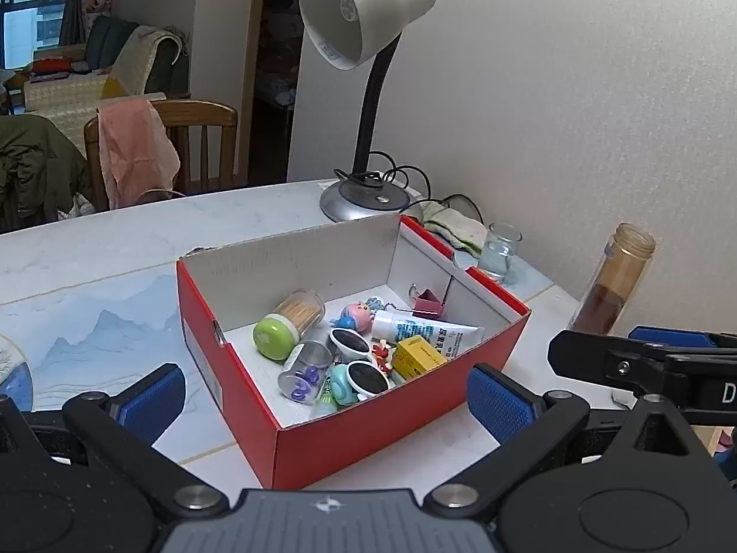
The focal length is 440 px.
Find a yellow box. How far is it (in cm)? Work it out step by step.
Location: (414, 357)
Endpoints: (393, 367), (433, 346)
Apparent span = √((433 - 393)² + (367 - 346)²) = 45 px
Actual span ≈ 4.7 cm
Distance from the camera = focal length × actual span / apparent span = 440 × 4.7 / 45 = 46.0 cm
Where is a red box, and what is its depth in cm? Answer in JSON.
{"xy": [231, 285], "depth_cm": 46.0}
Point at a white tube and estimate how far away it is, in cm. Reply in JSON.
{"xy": [449, 338], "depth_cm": 47.5}
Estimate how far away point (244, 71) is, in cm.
217.5
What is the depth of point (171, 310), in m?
0.51
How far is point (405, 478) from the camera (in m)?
0.36
